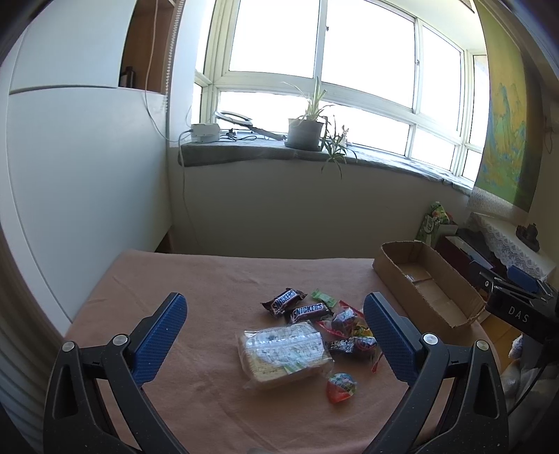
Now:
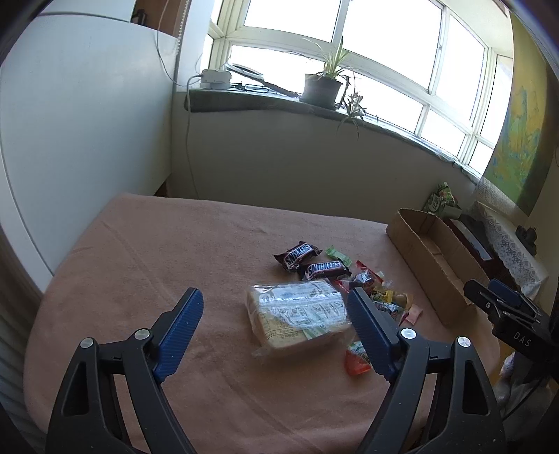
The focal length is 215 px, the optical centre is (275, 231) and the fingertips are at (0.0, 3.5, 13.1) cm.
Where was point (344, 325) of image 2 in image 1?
[320, 361]
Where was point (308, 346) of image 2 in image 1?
[290, 379]
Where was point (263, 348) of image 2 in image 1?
[250, 382]
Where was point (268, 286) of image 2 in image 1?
[255, 331]
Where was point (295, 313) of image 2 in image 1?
[276, 353]
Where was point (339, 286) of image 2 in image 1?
[320, 326]
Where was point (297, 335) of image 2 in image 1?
[278, 371]
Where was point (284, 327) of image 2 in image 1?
[266, 364]
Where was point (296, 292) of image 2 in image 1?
[279, 335]
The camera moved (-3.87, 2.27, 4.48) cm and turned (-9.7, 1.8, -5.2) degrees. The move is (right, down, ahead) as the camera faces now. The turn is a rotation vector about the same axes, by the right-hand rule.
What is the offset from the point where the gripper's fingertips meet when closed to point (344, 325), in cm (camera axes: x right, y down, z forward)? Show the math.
In image 1: (320, 361)
Lens distortion: large, but it mostly cancels out here
Without the rotation = (320, 361) rotated by (9.7, -1.8, 5.2) degrees = (300, 318)
Shift in x = 300 - 344 = -44 px
Pixels from centre = 300 - 275 = 25 px
Depth = (focal length * move right - pixels from centre * move ahead) / shift = (215 * (-3.87) - 25 * 4.48) / (-44) = (-832.05 - 112) / (-44) = -944.05 / (-44) = 21.5 cm
Right of the camera ~ 7.7 cm
Down from the camera ~ 10.5 cm
Offset = (right, down, depth) - fingertips = (7.7, 10.5, 21.5) - (0.0, 3.5, 13.1) = (7.7, 7.0, 8.4) cm
Would the fingertips close on that exact spot? no
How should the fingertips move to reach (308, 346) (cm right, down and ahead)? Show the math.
In image 1: (290, 379)
Lens distortion: too large to triangulate
Depth ~ 20.3 cm
Right of the camera ~ 3.5 cm
Down from the camera ~ 12.1 cm
Offset = (right, down, depth) - fingertips = (3.5, 12.1, 20.3) - (0.0, 3.5, 13.1) = (3.5, 8.6, 7.2) cm
Would the fingertips close on that exact spot? no
